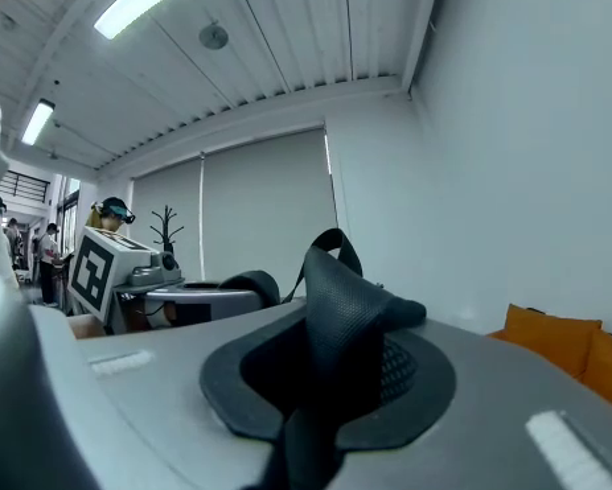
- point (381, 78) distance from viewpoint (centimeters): 167
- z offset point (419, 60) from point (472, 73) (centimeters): 59
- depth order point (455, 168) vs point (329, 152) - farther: point (329, 152)
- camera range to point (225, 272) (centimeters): 248
